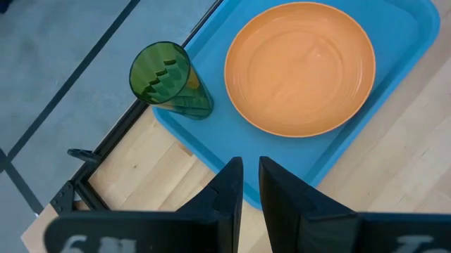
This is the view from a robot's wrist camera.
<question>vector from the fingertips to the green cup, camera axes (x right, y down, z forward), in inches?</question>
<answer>(-4.2, -3.5, 10.1)</answer>
